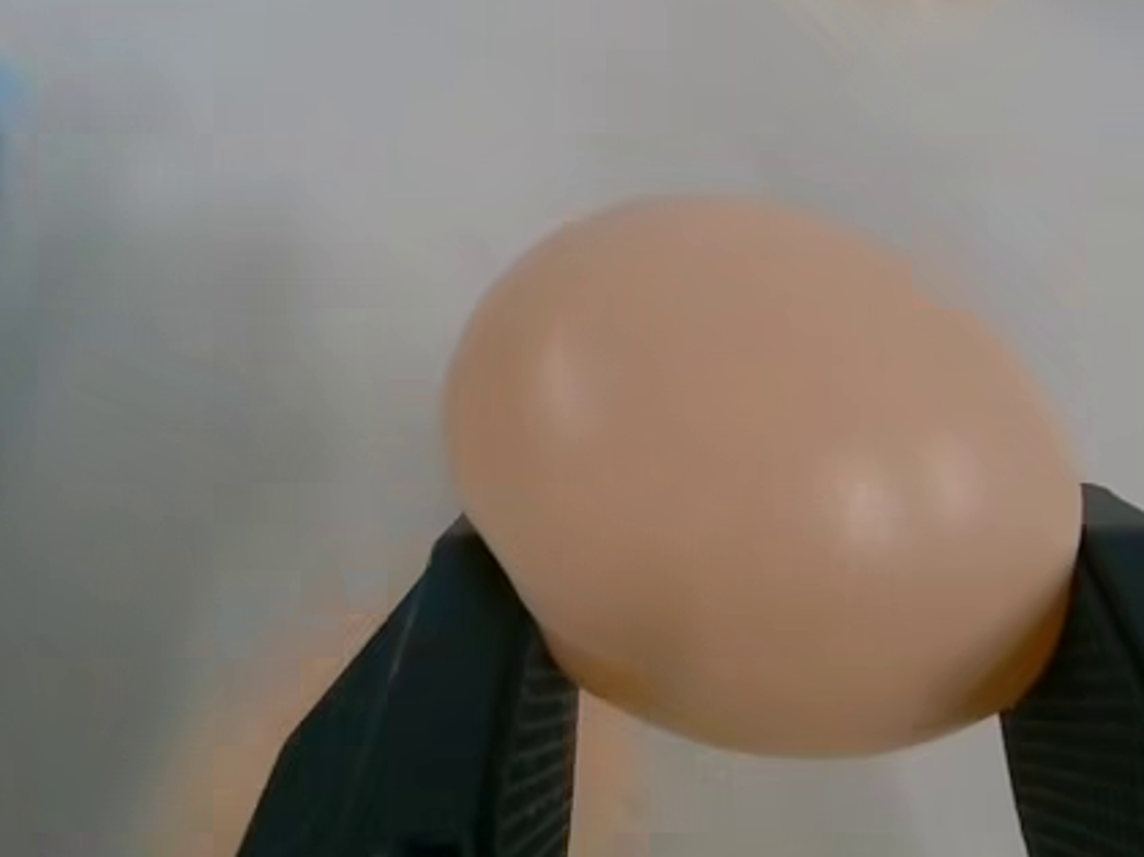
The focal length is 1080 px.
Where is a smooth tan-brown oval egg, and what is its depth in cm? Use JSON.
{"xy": [768, 473], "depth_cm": 6.7}
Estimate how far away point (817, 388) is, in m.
0.07
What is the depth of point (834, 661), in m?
0.07
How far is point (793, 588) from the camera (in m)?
0.07
